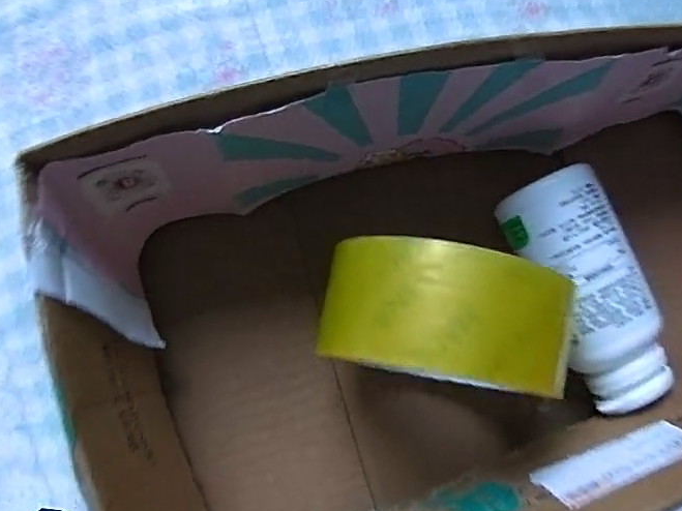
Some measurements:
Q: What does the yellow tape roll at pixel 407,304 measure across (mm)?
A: 43 mm
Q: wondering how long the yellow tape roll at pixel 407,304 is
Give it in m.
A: 0.085 m
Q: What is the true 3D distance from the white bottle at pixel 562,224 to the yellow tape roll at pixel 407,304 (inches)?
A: 3.6 in
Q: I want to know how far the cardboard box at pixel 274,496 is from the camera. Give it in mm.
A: 274 mm
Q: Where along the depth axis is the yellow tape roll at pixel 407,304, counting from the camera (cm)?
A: 20.4 cm
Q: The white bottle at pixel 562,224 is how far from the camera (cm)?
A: 25.1 cm
